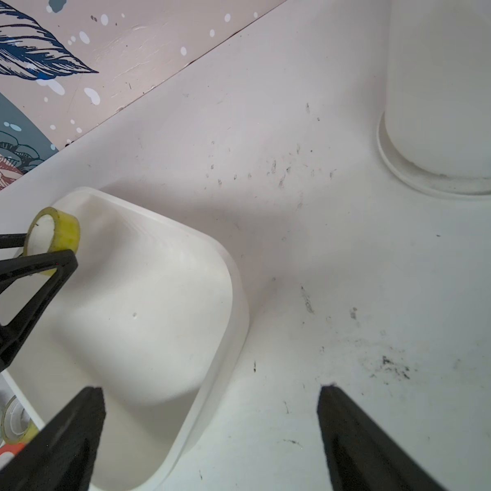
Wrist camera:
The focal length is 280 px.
The yellow tape located at (66,236), left or right of the fingertips, and how much? In cm, please. No need to be exact. Tell me briefly. It's 11 cm to the left.
Along the approach direction, how far is the yellow tape located at (66,236) past the fingertips? In cm, please. No need to be exact. Tell me briefly. It's 13 cm.
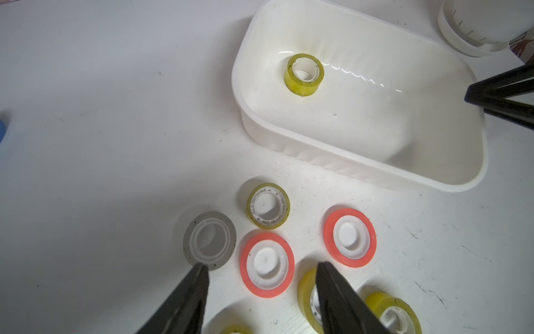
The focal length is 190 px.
The yellow tape roll located at (304,66), left or right of the fingertips, and how much? In cm, please. No need to be exact. Tell me briefly. It's 6 cm to the right.
Along the approach direction, how far is the yellow tape roll located at (304,66) past the fingertips? In cm, please. No need to be exact. Tell me briefly. It's 22 cm.
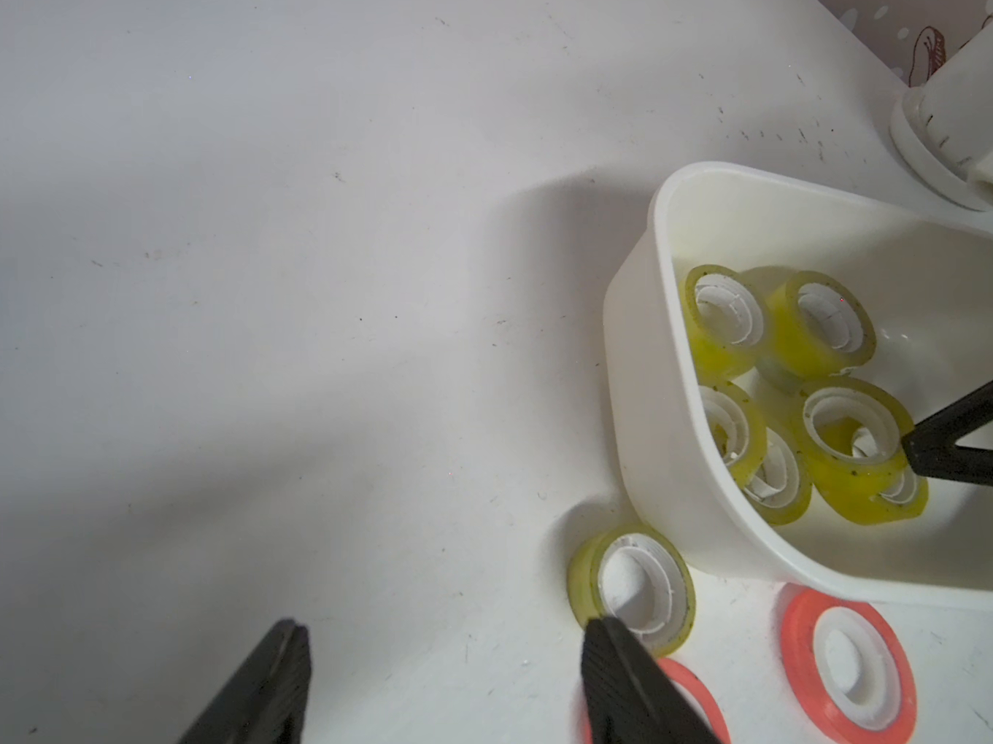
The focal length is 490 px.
The tape roll located at (859,694), left or right of the fingertips, and how much? In cm, please. No need to be exact. Tell me briefly. It's 17 cm to the right.
Along the approach direction, how far is the tape roll located at (859,694) past the fingertips? In cm, please. No need to be exact. Tell me briefly. It's 6 cm.
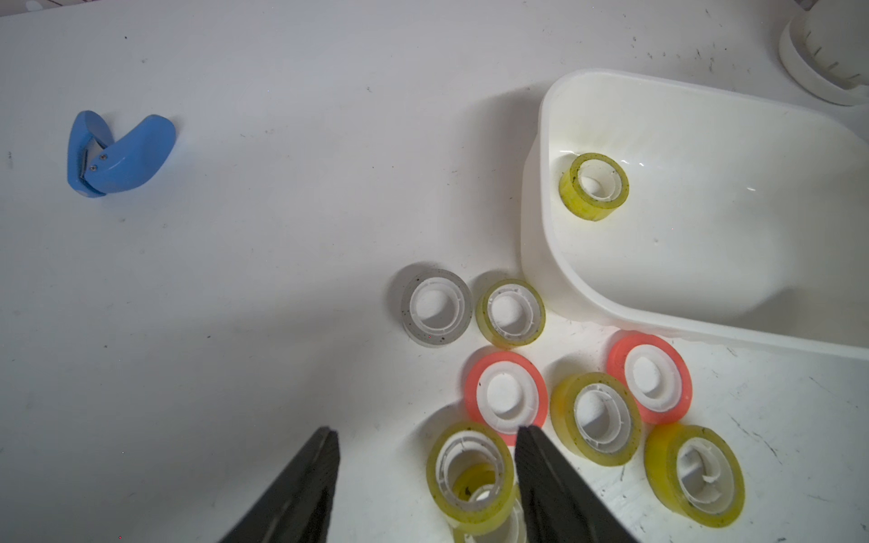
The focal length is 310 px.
The yellow tape roll located at (692,466), left or right of the fingertips, and how much? In cm, please. No need to be exact. Tell me briefly. It's 17 cm to the right.
Along the approach direction, how far is the yellow tape roll located at (692,466) past the fingertips? In cm, please. No need to be exact. Tell me briefly. It's 6 cm.
